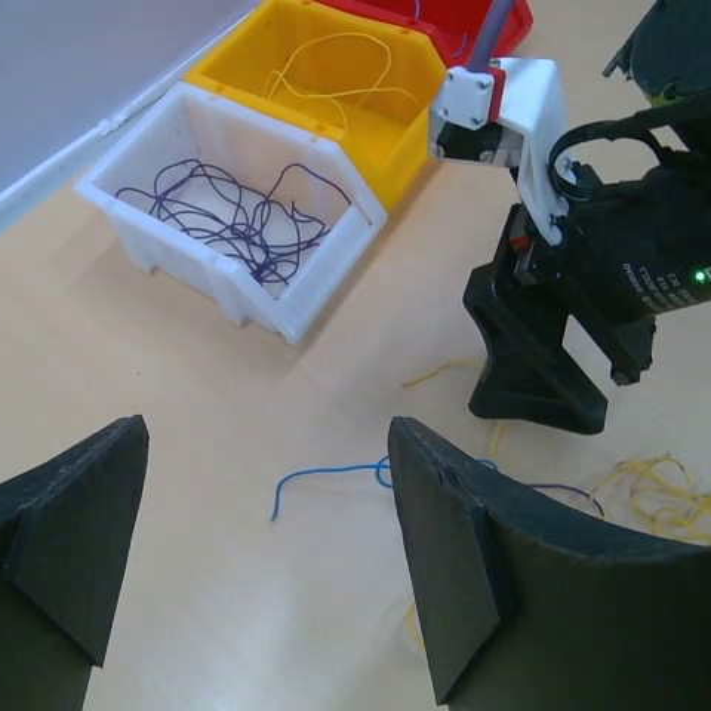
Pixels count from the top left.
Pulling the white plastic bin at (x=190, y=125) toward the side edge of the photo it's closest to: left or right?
left
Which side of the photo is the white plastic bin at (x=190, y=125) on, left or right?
left
